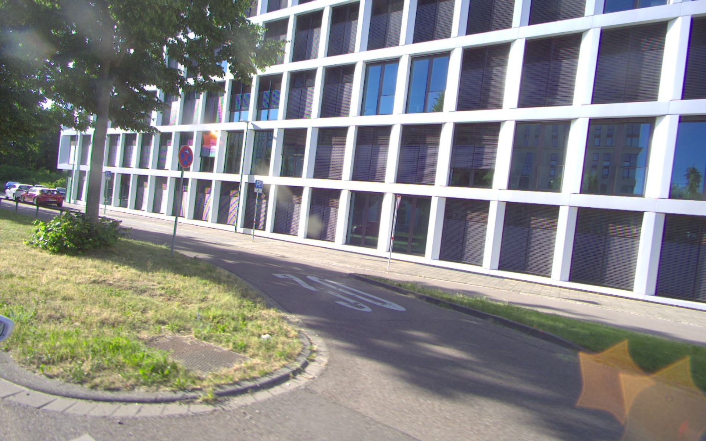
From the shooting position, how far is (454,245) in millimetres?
17032

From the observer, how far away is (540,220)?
1528 cm

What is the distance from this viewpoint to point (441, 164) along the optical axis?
17.3 m

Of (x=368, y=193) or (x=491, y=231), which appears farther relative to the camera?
(x=368, y=193)

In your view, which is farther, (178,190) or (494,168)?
(178,190)

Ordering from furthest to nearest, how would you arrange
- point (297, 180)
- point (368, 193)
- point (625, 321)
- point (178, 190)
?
point (178, 190), point (297, 180), point (368, 193), point (625, 321)

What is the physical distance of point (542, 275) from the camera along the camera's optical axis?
1515 cm

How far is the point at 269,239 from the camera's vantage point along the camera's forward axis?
74.4ft

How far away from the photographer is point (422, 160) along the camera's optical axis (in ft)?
58.7

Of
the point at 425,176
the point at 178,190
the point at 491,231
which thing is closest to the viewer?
the point at 491,231

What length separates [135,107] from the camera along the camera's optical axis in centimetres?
970

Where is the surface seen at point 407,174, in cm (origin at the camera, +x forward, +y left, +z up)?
(1834, -267, 275)

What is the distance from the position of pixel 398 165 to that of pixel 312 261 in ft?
23.2

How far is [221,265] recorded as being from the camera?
33.8ft

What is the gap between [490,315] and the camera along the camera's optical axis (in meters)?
7.57

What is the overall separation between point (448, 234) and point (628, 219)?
270 inches

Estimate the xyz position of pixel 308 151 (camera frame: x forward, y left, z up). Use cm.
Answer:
(2133, 273, 446)

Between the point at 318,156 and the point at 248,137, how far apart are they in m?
5.96

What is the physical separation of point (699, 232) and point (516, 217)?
5.90 meters

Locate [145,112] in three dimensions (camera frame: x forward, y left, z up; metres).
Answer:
(10.83, 6.26, 3.39)

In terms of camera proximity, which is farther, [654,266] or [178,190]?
[178,190]

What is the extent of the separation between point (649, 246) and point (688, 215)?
158 centimetres

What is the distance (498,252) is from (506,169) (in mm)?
3497
